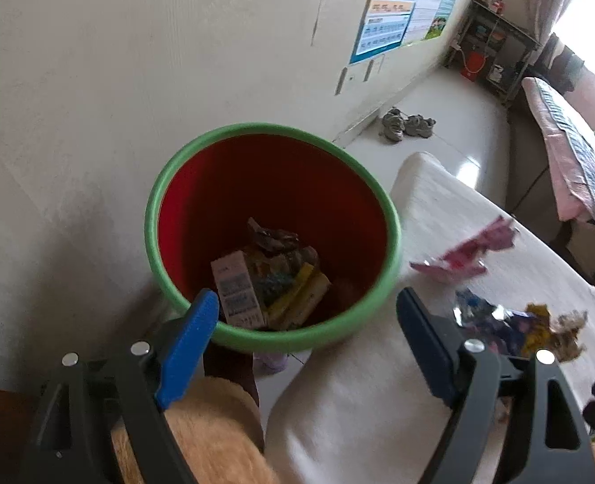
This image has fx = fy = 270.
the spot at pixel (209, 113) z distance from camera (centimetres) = 36.0
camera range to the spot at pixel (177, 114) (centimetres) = 31.0
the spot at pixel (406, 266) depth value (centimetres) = 26.9
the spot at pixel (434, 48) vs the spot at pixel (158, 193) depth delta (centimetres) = 97.0
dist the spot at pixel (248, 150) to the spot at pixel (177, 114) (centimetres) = 12.1
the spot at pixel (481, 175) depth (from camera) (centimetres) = 107.0
